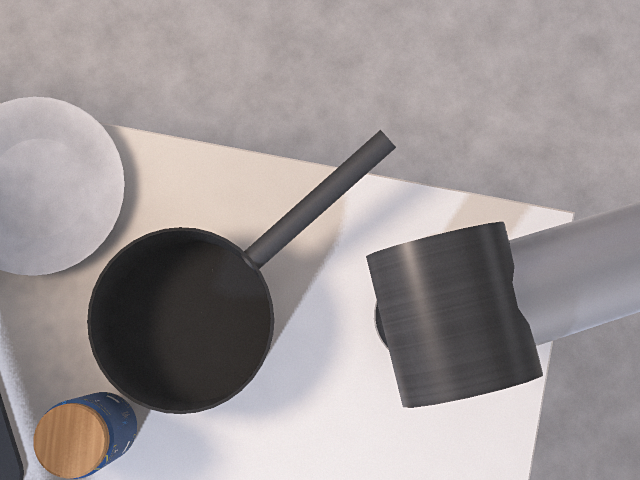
Question: Does the jar near column 84, row 434 appear closer to the camera than the pot near column 199, row 303 in this picture?
A) No
B) Yes
Answer: B) Yes

Question: How far off is pixel column 167, row 277 from whoever took this picture?
A) 51.8 cm
B) 107.8 cm
Answer: B) 107.8 cm

Question: depth of pixel column 63, row 261
A) 188.0 cm
B) 106.2 cm
C) 60.0 cm
Answer: B) 106.2 cm

Question: what's the gap in depth from pixel column 516, row 345 to pixel column 376, row 317
A) 29.4 cm
B) 55.1 cm
C) 15.7 cm
Answer: B) 55.1 cm

Question: Tell which is farther away: pixel column 71, row 96 or pixel column 203, row 286.
A) pixel column 71, row 96
B) pixel column 203, row 286
Answer: A) pixel column 71, row 96

Question: What's the distance from my viewpoint to pixel column 614, row 331?
A) 347.3 cm
B) 181.1 cm
Answer: B) 181.1 cm

Question: How far would I have to move to get from the jar near column 84, row 434 to pixel column 376, row 317 in a straight line?
A) 49.1 cm
B) 30.1 cm
Answer: B) 30.1 cm

Question: Give an estimate of the distance between the pot near column 199, row 303 and pixel column 516, row 345.
A) 86.8 cm
B) 61.5 cm
C) 43.6 cm
Answer: B) 61.5 cm

